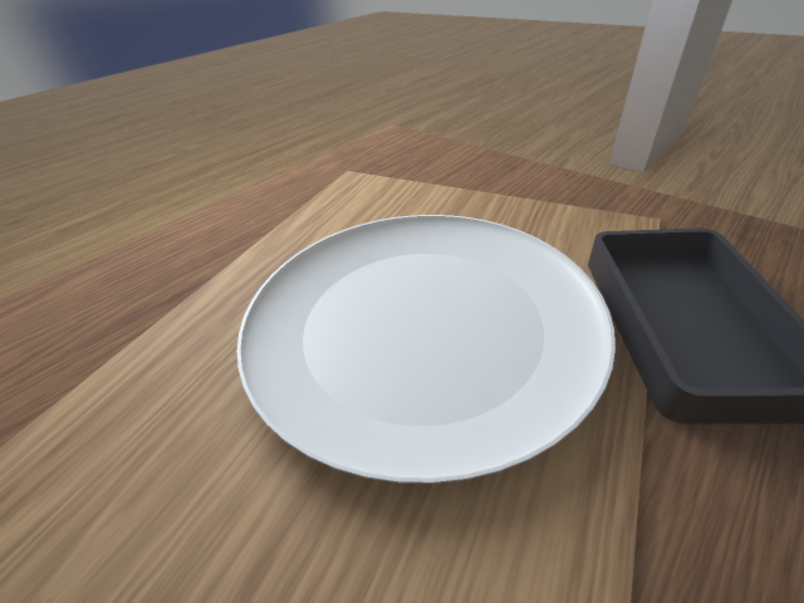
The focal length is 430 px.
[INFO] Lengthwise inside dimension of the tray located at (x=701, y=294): 0.132 m
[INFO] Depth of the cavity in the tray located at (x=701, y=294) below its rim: 0.019 m
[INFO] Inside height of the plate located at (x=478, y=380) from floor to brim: 0.014 m
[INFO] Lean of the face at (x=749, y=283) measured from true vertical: 1 degree
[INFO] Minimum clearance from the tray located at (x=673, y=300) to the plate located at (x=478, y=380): 0.010 m
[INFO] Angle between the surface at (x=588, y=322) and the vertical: 68 degrees
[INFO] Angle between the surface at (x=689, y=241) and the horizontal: 90 degrees
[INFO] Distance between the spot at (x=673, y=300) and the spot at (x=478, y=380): 0.142 m
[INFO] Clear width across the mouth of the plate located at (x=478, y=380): 0.219 m
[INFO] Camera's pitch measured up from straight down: 49 degrees
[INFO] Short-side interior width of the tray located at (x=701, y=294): 0.075 m
